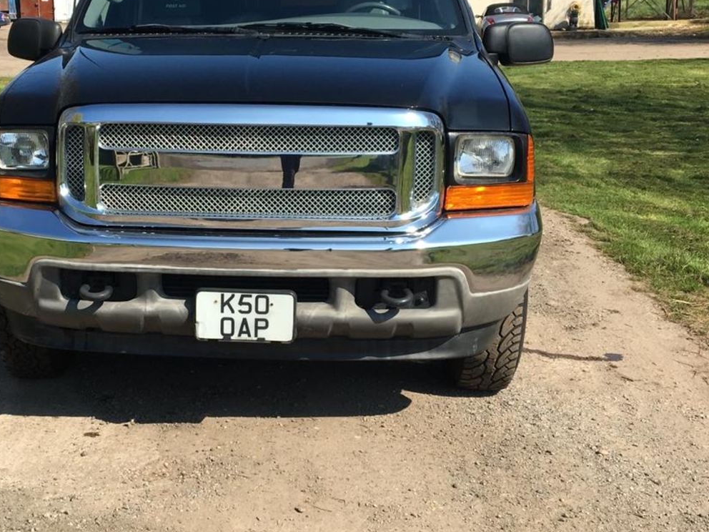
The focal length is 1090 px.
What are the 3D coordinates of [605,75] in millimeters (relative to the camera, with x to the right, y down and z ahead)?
(5053, -3881, 22642)

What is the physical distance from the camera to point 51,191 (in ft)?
12.6

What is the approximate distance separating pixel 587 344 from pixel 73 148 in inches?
107

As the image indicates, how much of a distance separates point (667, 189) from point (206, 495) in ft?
23.1

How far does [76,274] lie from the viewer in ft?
12.4

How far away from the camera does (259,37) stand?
15.1ft

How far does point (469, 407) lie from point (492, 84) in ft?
4.26

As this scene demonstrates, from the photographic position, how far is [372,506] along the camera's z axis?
3.55 m

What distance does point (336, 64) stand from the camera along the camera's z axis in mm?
4080

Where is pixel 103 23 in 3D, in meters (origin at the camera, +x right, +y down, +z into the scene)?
(-1.17, -1.13, 4.97)

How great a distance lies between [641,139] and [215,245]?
1014 centimetres

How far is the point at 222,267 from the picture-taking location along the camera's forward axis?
146 inches

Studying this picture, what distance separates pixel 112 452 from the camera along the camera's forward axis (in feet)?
12.7

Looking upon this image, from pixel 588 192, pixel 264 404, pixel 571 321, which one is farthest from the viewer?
pixel 588 192

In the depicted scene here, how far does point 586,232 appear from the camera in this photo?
7.87 m

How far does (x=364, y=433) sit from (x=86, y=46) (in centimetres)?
198

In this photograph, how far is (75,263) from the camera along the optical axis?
3.74 metres

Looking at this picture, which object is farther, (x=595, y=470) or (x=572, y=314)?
(x=572, y=314)

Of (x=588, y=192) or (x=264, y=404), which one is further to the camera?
(x=588, y=192)

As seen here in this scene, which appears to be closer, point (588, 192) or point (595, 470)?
point (595, 470)

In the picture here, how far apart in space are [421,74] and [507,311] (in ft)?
3.03

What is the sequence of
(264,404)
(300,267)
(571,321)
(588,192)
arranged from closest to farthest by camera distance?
(300,267) → (264,404) → (571,321) → (588,192)

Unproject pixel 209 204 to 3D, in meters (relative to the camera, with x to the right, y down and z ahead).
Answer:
(-0.51, -0.21, 3.80)
